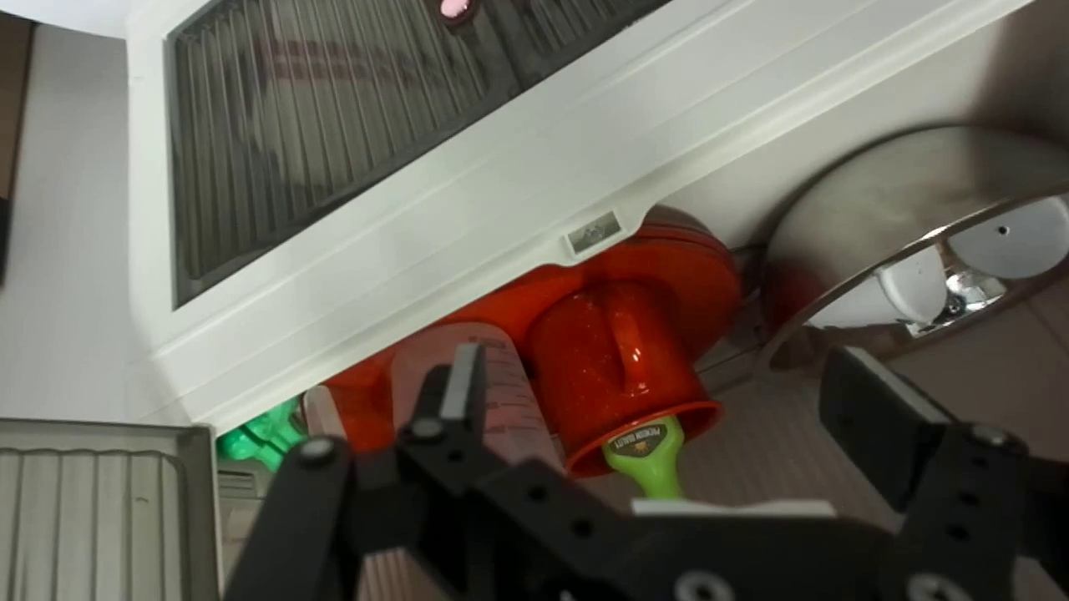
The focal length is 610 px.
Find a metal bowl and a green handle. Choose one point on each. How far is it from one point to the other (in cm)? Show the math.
Metal bowl: at (901, 179), depth ~ 28.4 cm
Green handle: at (656, 459), depth ~ 31.3 cm
Gap in the image plane ~ 17.5 cm
Depth gap = 31.3 - 28.4 = 2.9 cm
Distance = sqrt(gap in the image plane**2 + depth gap**2) = sqrt(17.5**2 + 2.9**2) = 17.7 cm
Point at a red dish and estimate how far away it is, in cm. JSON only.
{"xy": [697, 280], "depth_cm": 32.8}
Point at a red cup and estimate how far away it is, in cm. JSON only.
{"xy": [585, 376], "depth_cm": 31.3}
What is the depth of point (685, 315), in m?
0.366
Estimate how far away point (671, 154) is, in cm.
21.2
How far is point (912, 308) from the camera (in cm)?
26.9
